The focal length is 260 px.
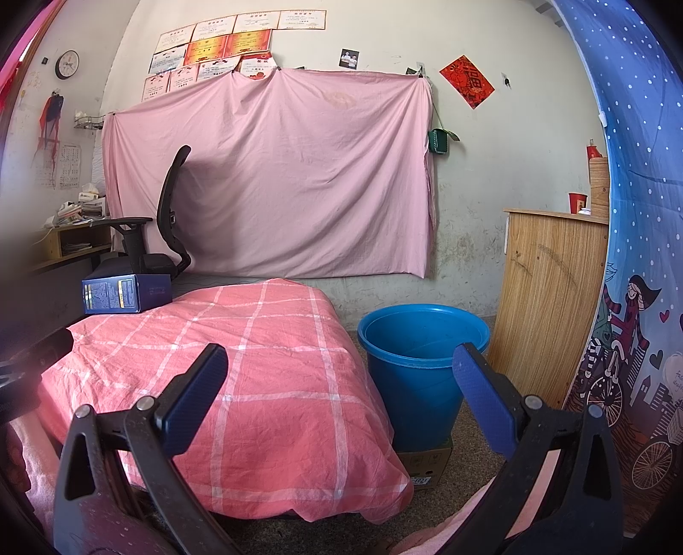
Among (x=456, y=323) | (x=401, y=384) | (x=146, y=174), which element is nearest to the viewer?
(x=401, y=384)

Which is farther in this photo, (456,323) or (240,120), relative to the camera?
(240,120)

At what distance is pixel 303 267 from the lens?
132.6 cm

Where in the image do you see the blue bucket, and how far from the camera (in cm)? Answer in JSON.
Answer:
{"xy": [421, 366], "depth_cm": 37.2}

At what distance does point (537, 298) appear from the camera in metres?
0.582

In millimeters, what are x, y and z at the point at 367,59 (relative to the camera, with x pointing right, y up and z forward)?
(172, 1216, 1128)

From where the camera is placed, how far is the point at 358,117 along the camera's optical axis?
117.9 centimetres

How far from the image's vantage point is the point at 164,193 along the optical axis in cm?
82.4

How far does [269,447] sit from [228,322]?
0.826ft

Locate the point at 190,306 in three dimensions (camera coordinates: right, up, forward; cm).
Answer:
(-29.0, -6.8, 45.9)

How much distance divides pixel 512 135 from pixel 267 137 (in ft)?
5.154

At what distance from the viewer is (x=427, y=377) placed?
1.253 ft

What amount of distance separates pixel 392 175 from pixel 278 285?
36.79 inches

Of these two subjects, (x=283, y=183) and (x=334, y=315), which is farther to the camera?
(x=283, y=183)

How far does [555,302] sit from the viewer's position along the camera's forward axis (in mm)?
510

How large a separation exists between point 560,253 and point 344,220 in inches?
38.75

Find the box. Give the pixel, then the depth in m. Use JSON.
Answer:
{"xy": [126, 293], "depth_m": 0.386}

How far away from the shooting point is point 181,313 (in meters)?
0.420

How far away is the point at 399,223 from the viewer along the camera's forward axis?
1.335 metres
